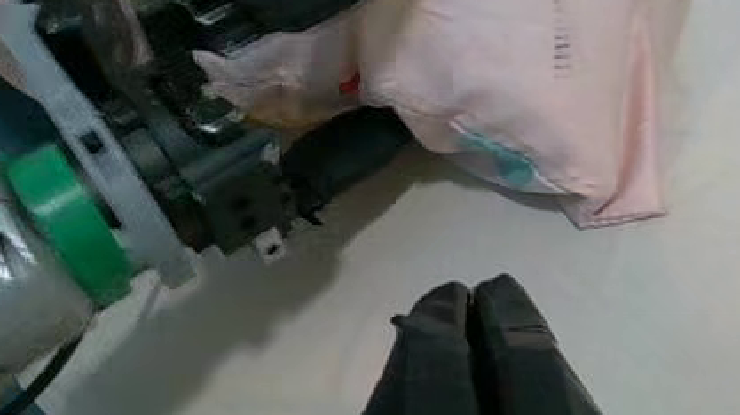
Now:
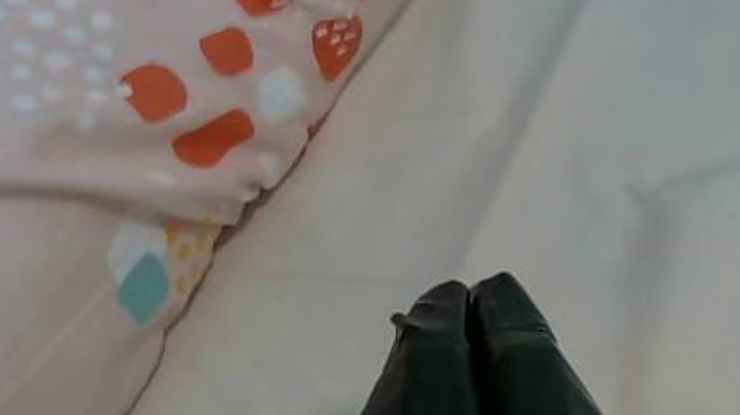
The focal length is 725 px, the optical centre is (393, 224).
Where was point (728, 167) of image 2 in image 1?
out of view
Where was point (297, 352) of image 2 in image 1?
out of view
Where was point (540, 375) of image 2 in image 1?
on the gripper
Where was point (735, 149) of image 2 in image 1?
out of view
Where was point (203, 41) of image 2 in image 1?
out of view
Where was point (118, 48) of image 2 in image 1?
out of view
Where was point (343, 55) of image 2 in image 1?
out of view
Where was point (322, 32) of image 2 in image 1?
out of view
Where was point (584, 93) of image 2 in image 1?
out of view
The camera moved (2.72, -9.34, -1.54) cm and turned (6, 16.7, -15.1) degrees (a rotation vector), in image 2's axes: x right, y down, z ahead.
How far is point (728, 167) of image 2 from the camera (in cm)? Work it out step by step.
Match in image 1: out of view, so can't triangulate
Estimated depth ≈ 31.2 cm
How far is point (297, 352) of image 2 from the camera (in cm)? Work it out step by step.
Match in image 1: out of view, so can't triangulate
Estimated depth ≈ 26.2 cm
